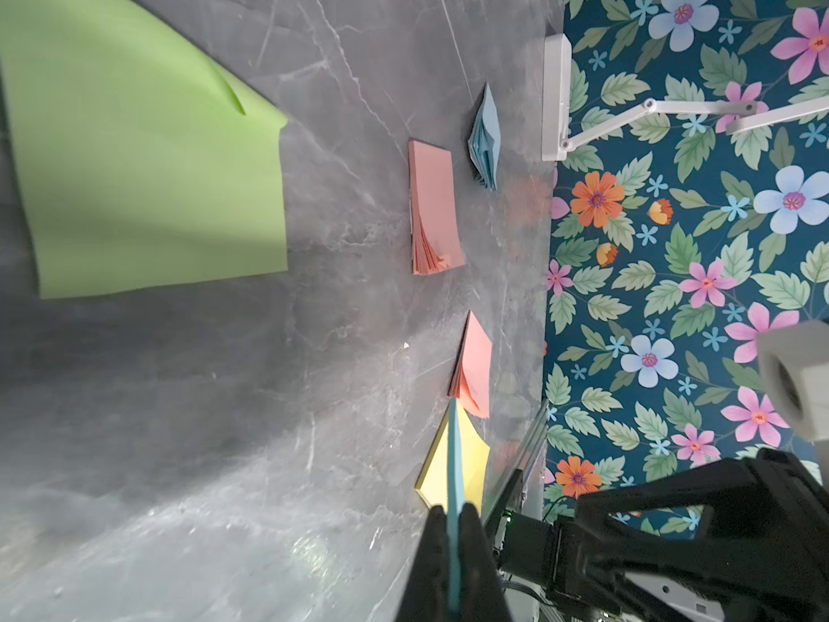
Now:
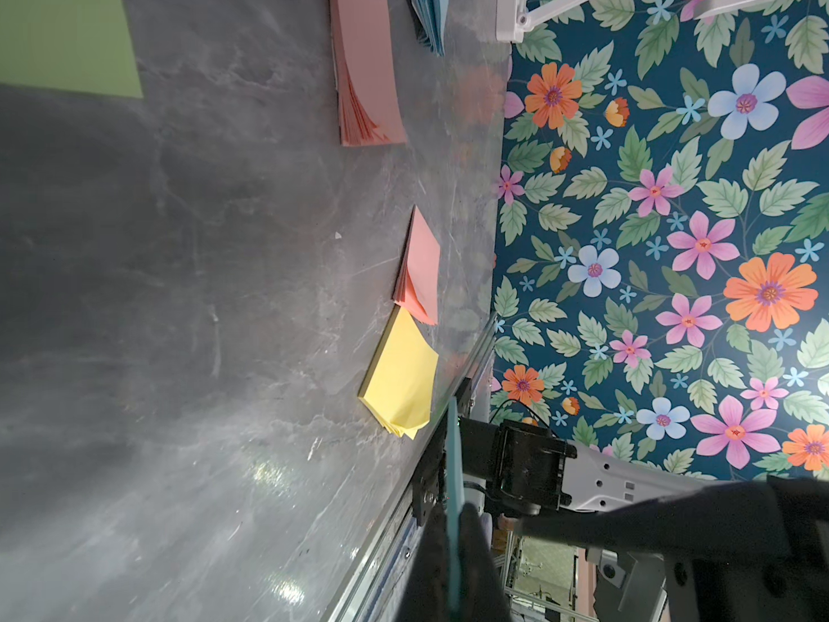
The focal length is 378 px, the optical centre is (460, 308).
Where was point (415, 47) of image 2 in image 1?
[472, 186]
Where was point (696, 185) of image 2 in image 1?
[750, 277]
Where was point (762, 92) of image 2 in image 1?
[809, 190]
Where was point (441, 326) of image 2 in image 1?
[493, 415]
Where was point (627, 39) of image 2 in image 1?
[665, 149]
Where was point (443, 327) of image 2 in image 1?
[494, 416]
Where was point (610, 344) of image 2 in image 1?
[672, 438]
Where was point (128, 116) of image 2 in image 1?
[278, 284]
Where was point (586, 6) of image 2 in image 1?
[624, 126]
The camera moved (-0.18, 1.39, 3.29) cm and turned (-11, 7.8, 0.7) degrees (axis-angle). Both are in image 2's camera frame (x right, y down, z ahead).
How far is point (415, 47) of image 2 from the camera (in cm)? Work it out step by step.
Same point in image 1: (472, 186)
Lens distortion: small, but non-square pixels can throw off triangulation
Depth ≈ 26.7 cm
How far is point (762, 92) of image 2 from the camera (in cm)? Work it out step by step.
Same point in image 1: (809, 190)
Lens distortion: small, but non-square pixels can throw off triangulation
Depth ≈ 53.7 cm
